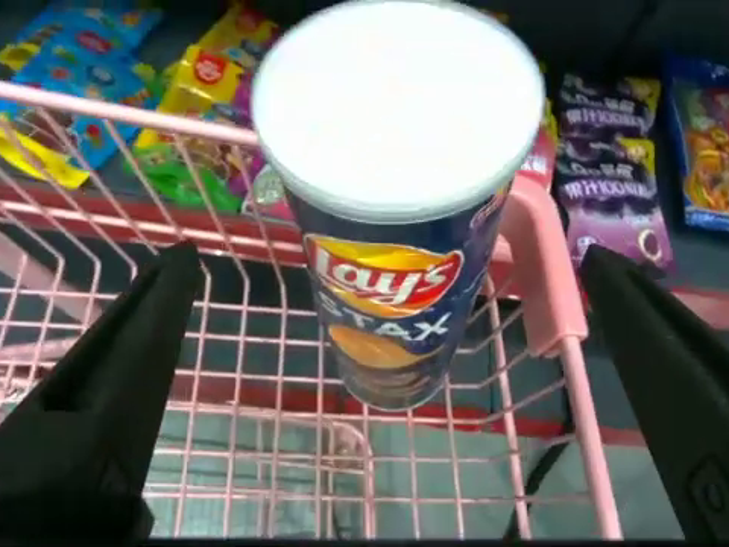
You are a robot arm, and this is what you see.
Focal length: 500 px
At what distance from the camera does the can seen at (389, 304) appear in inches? 6.0 inches.
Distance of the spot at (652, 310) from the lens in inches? 3.9 inches.
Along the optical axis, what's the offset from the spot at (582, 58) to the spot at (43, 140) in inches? -7.0 inches.
